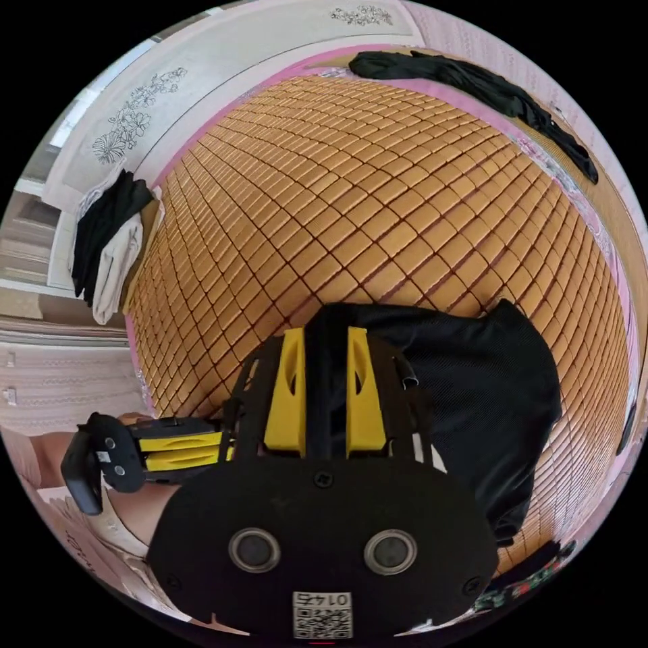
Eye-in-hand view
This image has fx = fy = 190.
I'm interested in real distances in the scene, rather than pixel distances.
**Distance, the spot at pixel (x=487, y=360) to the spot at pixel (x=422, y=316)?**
9.9 cm

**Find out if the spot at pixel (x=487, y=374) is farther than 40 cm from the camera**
no

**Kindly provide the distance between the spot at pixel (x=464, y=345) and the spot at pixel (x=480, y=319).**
3.9 cm

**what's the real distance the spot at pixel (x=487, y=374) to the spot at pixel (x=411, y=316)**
11.9 cm

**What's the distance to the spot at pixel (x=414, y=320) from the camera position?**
19.8 cm

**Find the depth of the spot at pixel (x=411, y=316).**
20.1 cm

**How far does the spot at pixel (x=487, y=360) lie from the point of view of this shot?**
17.0 cm

